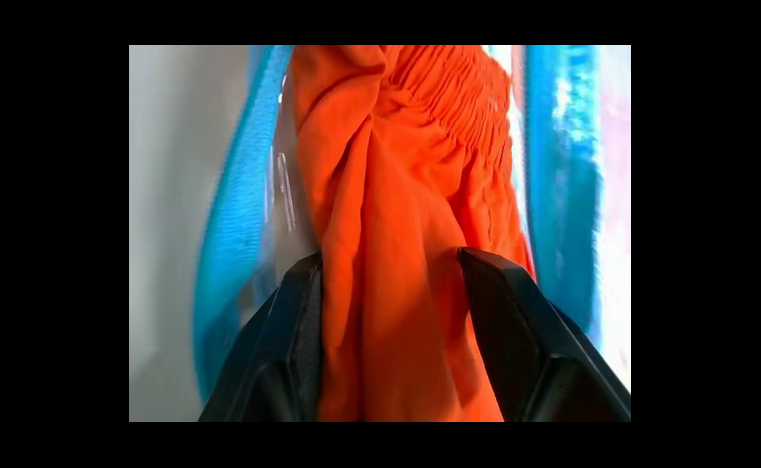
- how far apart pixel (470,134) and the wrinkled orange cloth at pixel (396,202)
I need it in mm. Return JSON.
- {"answer_mm": 57}
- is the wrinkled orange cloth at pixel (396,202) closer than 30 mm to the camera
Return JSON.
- {"answer": false}
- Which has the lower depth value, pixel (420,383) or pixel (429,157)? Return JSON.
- {"answer": "pixel (420,383)"}
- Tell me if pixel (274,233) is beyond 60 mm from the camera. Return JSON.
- {"answer": true}
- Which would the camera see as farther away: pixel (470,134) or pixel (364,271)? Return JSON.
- {"answer": "pixel (470,134)"}
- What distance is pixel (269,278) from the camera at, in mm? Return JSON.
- {"answer_mm": 88}
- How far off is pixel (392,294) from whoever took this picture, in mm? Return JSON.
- {"answer_mm": 79}
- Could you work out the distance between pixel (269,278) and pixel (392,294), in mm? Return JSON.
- {"answer_mm": 36}
